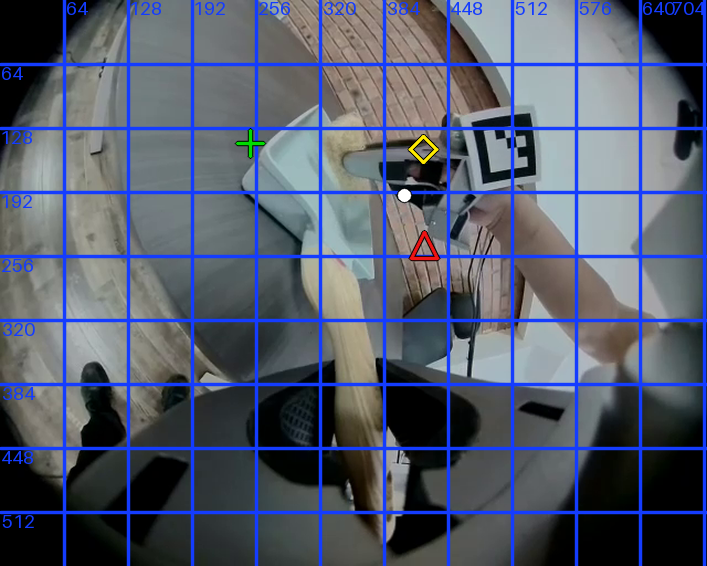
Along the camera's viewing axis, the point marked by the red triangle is 0.784 meters out.
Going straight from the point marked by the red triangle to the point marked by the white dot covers 0.648 meters.
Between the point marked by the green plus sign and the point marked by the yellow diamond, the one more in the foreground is the point marked by the green plus sign.
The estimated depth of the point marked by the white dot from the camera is 0.200 meters.
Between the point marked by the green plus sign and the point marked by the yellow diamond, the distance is 0.152 meters.
